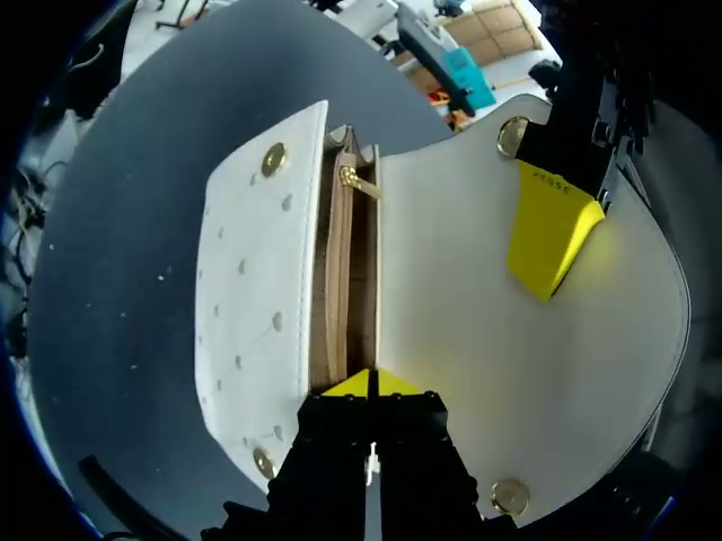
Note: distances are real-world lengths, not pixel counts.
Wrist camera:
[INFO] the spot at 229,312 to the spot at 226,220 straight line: 5.5 centimeters
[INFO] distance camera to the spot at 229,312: 11.3 centimeters
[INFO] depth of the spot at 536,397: 6.4 centimeters
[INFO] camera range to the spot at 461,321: 9.1 centimeters
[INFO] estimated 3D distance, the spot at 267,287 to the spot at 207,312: 7.4 centimeters
